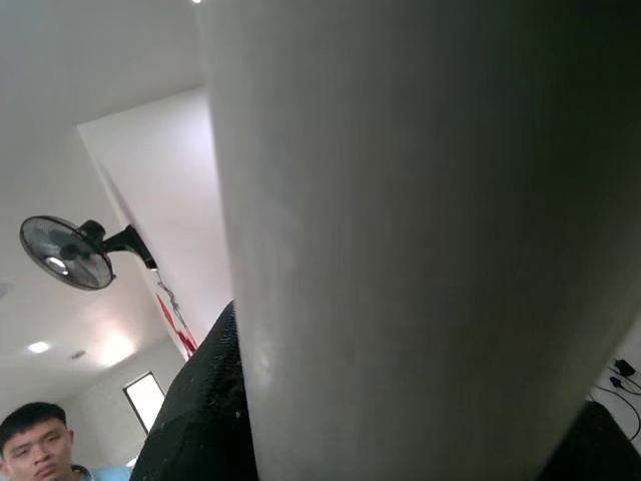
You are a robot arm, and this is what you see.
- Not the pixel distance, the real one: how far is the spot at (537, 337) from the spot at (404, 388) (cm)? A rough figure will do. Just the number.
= 2
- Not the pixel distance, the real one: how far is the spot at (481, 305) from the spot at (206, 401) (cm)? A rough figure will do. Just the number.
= 4
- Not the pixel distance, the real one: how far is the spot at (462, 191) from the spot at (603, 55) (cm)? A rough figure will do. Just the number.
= 2
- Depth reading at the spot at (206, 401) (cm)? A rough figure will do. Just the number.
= 6
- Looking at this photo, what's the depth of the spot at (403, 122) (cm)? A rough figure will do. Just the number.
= 4
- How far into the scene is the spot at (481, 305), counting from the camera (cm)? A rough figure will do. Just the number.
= 5
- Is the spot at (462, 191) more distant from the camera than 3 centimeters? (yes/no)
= yes
